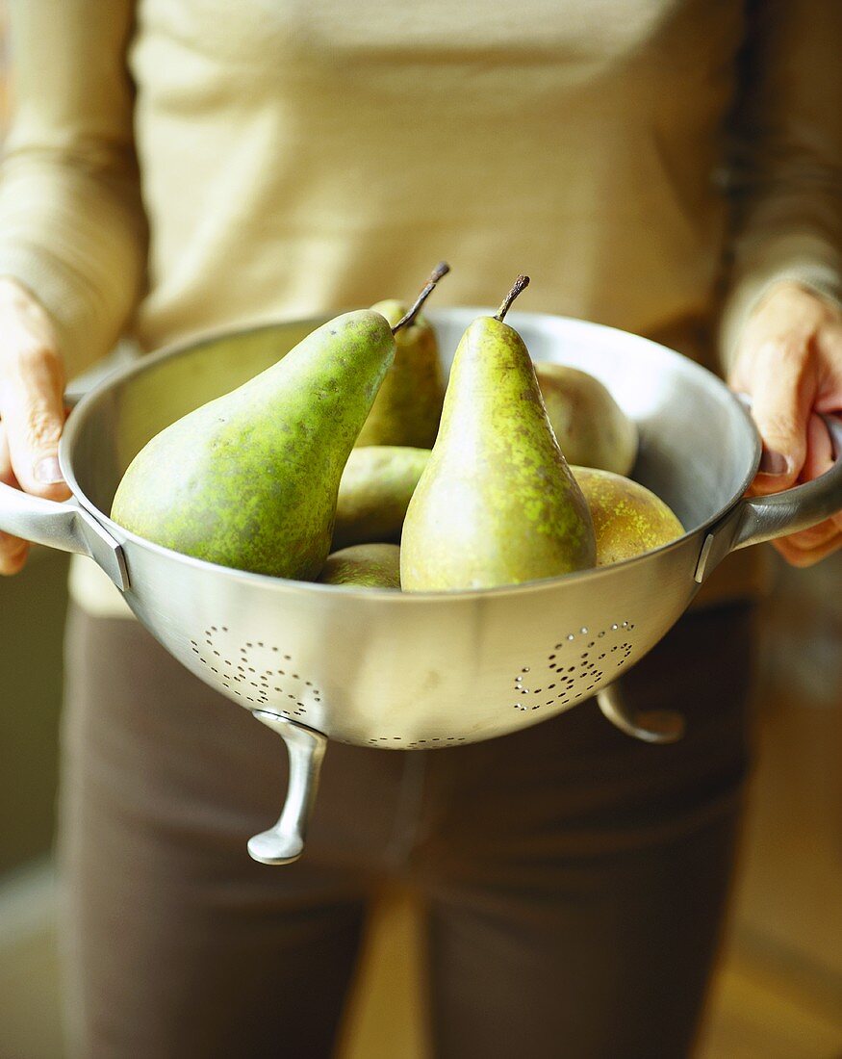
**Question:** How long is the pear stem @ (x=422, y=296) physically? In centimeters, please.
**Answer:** 3.2 cm

